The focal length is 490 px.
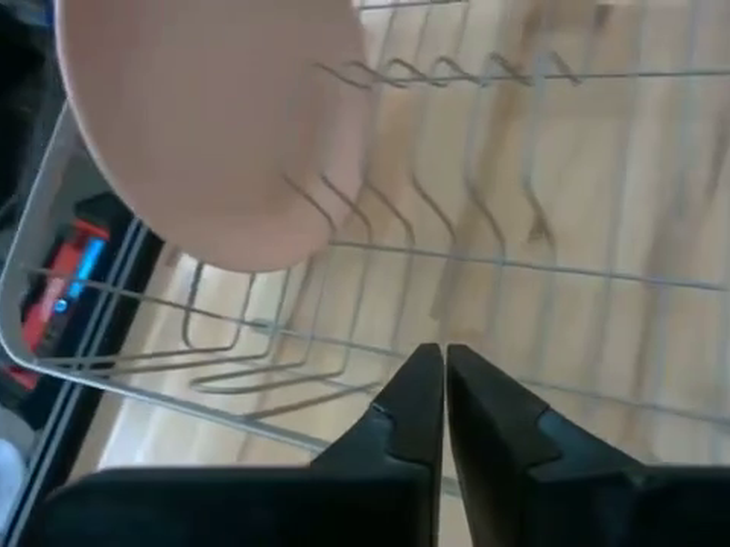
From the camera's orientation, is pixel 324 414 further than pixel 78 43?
Yes

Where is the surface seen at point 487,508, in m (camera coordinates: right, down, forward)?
(0.019, 0.036, 0.073)

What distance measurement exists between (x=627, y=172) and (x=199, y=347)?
30.3 centimetres

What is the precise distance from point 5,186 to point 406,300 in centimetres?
213.4

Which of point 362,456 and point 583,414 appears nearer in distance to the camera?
point 362,456

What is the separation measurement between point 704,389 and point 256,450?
26.1 cm

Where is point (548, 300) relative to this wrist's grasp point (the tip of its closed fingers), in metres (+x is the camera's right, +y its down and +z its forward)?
(0.085, -0.005, 0.162)

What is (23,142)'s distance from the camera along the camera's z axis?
201.1 cm

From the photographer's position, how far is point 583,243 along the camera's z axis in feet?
0.888

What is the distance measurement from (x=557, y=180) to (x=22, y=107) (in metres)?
2.424

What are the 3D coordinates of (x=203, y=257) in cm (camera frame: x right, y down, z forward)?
(-8.6, -0.8, 26.9)

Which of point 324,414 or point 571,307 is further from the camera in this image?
point 324,414

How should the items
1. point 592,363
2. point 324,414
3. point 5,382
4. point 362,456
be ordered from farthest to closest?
1. point 5,382
2. point 324,414
3. point 592,363
4. point 362,456

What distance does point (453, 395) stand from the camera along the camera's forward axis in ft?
0.291

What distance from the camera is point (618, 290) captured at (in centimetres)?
25.6

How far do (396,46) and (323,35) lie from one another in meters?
0.069

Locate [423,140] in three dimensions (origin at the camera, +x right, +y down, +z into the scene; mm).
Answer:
(40, -90, 331)

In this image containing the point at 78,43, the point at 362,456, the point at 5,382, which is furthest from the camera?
the point at 5,382

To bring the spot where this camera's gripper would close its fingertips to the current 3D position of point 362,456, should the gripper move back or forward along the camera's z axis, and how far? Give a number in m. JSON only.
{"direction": "back", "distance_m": 0.049}

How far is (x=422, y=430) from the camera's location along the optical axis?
66 millimetres

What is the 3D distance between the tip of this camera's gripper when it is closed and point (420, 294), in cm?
19.6

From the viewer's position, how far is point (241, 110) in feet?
0.947

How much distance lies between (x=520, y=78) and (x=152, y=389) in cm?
33.6

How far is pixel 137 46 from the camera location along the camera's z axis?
0.788 ft

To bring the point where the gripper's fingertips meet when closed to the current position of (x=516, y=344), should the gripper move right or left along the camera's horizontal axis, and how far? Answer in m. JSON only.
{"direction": "right", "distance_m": 0.067}

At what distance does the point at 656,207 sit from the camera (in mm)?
259

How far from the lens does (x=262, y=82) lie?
29.5 cm
